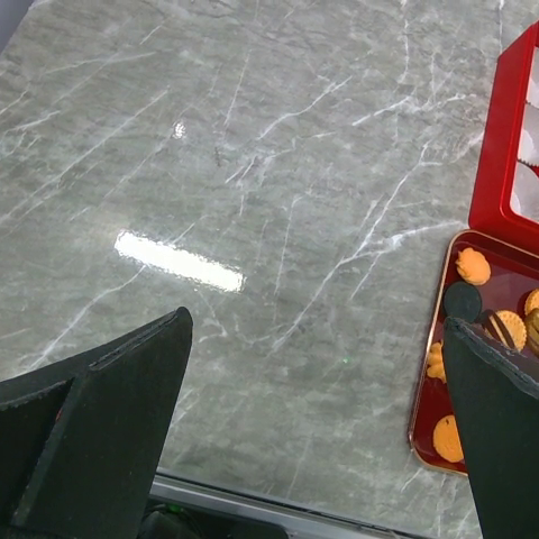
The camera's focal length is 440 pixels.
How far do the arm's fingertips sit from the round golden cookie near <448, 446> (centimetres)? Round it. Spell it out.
thirty-three centimetres

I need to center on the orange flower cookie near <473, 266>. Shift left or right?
right

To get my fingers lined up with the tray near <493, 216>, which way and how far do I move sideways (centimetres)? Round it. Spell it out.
right sixteen centimetres

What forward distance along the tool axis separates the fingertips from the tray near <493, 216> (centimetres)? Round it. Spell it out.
twenty-five centimetres

